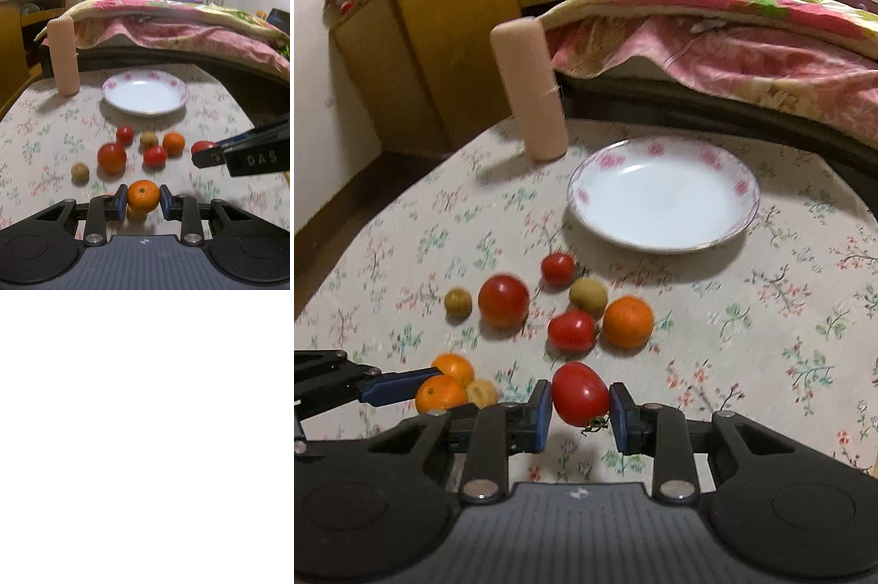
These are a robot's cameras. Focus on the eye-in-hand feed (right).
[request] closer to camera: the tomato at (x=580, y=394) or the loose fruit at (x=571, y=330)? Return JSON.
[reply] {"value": "tomato"}
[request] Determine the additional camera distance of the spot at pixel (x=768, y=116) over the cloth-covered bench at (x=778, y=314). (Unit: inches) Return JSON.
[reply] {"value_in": 2.4}
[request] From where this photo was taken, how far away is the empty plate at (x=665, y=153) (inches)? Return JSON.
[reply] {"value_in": 13.9}
